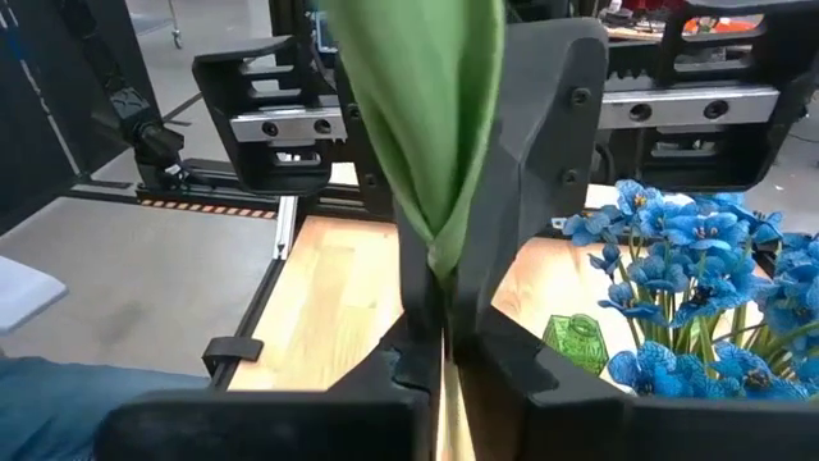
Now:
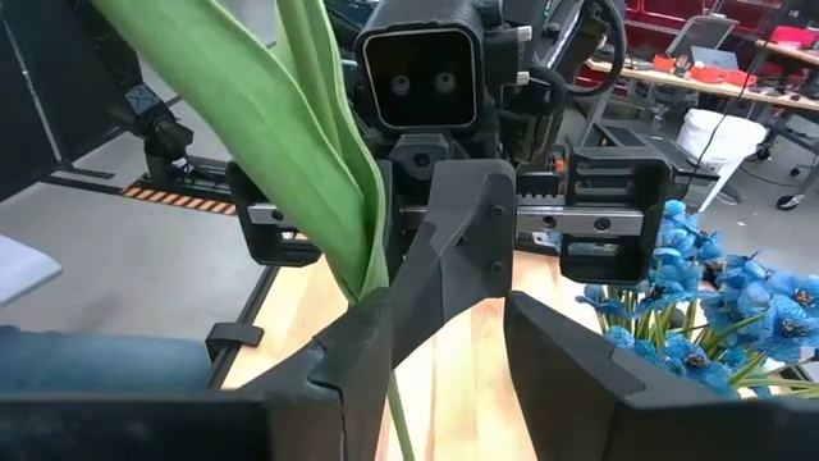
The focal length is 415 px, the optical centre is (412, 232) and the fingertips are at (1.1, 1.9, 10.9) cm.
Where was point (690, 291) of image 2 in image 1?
[746, 291]
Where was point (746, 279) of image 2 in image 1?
[817, 269]
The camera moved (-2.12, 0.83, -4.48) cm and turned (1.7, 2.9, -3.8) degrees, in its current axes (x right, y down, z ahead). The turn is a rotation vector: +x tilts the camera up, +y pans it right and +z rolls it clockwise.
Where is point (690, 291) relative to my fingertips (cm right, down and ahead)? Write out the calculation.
Same point in image 1: (746, 291)
Lens distortion: small
Corrected for the turn = (746, 291) rotated by (-1.7, -2.9, 3.8) degrees = (710, 322)
Disparity in y = 322 − 291 = 31 px
Pixels from centre = 322 − 232 = 90 px
Depth = (focal length × move down − pixels from centre × move ahead) / disparity = (415 × 0.83 − 90 × (-4.48)) / 31 = (344.45 − (-403.2)) / 31 = 747.65 / 31 = 24.1 cm
Right of the camera ≈ 16.4 cm
Down from the camera ≈ 3.4 cm
Offset = (right, down, depth) − fingertips = (16.4, 3.4, 24.1) − (1.1, 1.9, 10.9) = (15.3, 1.5, 13.2) cm
Between the fingers? no
